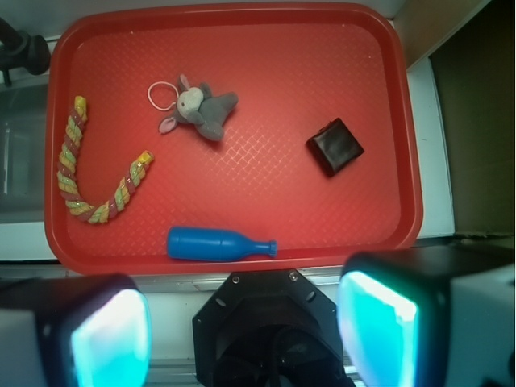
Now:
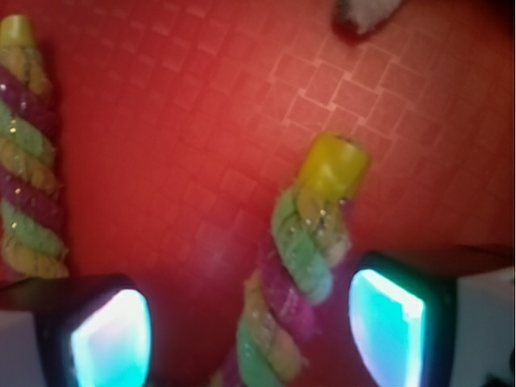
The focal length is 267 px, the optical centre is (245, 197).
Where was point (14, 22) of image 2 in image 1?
[79, 100]
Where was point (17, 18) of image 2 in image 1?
[81, 99]
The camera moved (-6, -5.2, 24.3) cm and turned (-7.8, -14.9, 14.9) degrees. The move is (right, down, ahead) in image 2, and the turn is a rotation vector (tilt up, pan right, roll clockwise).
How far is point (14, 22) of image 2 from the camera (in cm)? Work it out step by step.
Same point in image 1: (79, 100)
Lens distortion: too large to triangulate
Estimated depth ≈ 7.7 cm
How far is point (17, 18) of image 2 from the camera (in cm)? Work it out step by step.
Same point in image 1: (81, 99)
Lens distortion: too large to triangulate
Estimated depth ≈ 7.7 cm
